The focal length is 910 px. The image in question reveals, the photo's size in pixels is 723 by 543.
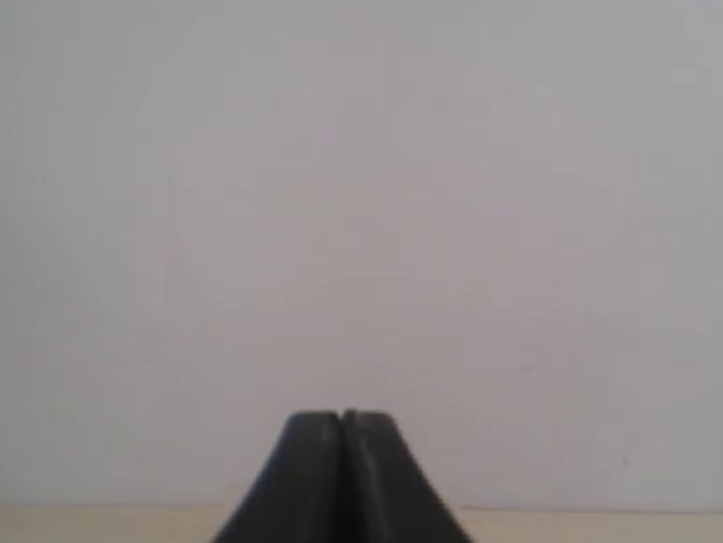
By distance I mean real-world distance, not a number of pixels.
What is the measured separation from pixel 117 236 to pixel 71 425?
0.165 metres

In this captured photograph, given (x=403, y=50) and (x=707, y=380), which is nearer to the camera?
(x=403, y=50)

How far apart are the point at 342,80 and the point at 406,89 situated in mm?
46

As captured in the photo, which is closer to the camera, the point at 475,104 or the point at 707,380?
the point at 475,104

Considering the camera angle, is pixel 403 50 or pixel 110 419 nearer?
pixel 403 50

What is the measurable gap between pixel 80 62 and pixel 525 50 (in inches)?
12.09

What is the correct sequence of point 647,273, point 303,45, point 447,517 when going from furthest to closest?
1. point 647,273
2. point 303,45
3. point 447,517

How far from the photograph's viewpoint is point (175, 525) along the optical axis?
0.726 m

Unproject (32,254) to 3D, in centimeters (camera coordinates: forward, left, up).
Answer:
(67.4, 24.4, 1.3)

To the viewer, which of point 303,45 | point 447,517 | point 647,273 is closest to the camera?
point 447,517

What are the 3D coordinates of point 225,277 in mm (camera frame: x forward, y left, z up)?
(680, 102, -4)

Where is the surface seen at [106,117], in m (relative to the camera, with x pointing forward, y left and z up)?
(0.638, 0.180, 0.109)

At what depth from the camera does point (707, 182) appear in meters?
0.660

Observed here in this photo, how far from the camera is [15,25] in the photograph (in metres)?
0.615

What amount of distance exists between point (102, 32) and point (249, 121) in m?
0.116

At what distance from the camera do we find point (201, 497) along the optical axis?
746 mm

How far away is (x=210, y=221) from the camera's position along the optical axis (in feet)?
2.182

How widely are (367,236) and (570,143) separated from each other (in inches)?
6.24

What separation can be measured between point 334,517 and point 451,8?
56.1 cm

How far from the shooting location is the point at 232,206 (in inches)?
26.03

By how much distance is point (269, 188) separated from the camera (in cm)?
65.6

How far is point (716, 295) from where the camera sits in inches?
27.22

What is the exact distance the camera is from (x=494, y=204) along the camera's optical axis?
0.663 meters
